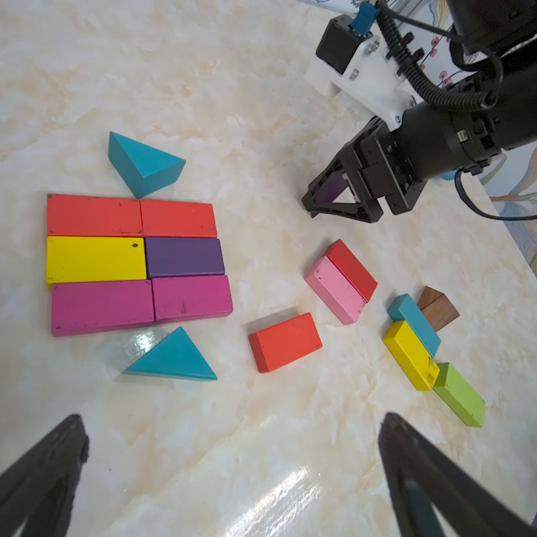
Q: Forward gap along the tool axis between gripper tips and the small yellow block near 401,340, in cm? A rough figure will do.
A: 17 centimeters
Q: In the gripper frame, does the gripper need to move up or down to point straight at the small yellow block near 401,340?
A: down
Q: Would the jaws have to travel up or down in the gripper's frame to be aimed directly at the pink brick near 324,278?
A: down
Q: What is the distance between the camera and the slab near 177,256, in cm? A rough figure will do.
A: 23 centimeters
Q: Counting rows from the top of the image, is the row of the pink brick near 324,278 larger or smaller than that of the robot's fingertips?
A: smaller
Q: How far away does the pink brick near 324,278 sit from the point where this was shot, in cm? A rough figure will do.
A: 28 centimeters
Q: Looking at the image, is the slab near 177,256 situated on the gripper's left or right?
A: left
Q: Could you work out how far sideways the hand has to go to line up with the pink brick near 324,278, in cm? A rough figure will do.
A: right 8 centimeters
